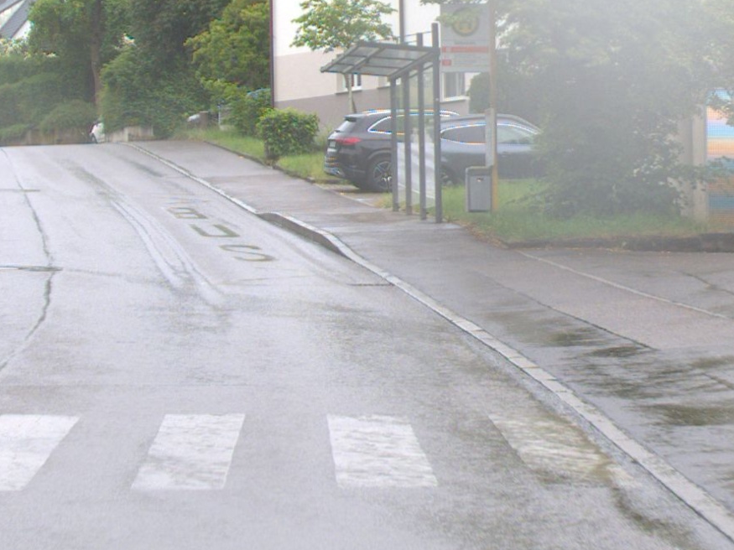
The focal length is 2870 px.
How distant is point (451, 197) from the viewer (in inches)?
1778

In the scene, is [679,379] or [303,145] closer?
[679,379]

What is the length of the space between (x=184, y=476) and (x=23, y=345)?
888cm

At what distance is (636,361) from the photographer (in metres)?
21.1

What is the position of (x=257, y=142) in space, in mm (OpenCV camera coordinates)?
(-2999, -3598, 78608)

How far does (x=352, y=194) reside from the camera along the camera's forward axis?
53918 mm

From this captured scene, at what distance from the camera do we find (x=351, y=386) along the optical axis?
19348 mm

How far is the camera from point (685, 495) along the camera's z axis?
44.1 ft

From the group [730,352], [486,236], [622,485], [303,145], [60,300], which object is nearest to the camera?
[622,485]

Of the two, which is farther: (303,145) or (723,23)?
(303,145)

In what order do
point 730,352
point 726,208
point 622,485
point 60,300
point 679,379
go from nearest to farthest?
point 622,485 < point 679,379 < point 730,352 < point 60,300 < point 726,208

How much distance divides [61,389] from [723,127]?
24.5 meters

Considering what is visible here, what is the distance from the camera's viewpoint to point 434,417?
57.4 ft

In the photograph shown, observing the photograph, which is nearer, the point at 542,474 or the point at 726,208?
the point at 542,474

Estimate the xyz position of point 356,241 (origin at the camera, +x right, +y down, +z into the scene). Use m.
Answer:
(-0.14, -0.47, 40.59)

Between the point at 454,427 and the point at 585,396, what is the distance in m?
1.92

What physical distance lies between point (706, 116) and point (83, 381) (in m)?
24.7

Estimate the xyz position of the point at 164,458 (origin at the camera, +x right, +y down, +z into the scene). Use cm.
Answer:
(-106, 95, 1506)

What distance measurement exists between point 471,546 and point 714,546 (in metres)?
1.00

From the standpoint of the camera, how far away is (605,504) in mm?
13161

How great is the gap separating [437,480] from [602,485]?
855mm

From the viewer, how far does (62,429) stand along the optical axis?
16575 millimetres

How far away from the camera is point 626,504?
13.1 m
